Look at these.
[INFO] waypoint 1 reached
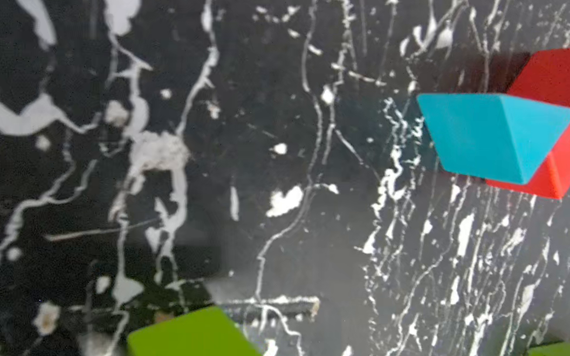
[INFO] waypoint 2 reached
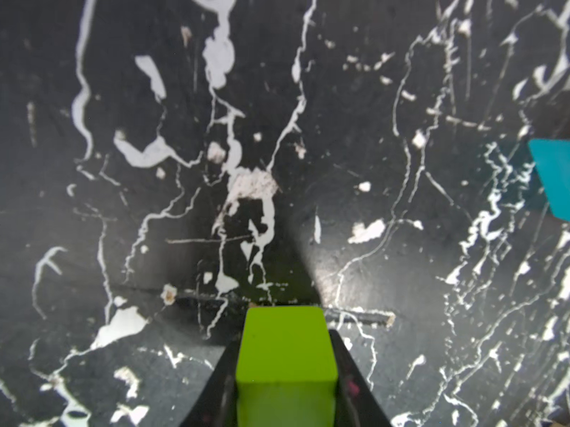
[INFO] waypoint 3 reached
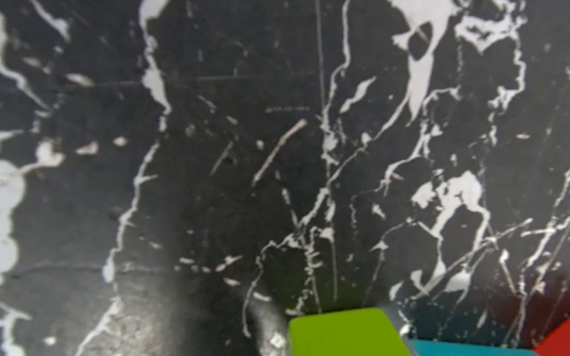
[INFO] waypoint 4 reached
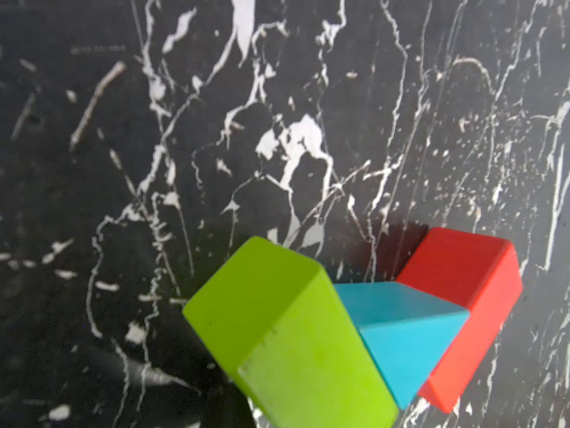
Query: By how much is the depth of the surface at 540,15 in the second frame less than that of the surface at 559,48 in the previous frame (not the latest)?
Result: 2.0 cm
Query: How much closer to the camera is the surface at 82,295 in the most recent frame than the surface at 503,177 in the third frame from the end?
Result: 2.9 cm
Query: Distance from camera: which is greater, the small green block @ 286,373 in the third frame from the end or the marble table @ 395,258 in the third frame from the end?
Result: the marble table
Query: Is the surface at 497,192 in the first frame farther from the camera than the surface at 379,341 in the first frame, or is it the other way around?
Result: the surface at 497,192 in the first frame
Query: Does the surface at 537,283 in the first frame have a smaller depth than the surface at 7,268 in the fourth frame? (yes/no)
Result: no
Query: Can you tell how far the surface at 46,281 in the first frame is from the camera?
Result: roughly 7.9 cm
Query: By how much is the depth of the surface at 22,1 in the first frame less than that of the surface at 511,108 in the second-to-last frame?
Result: 3.0 cm
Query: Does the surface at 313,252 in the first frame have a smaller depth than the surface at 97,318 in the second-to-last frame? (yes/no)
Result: no
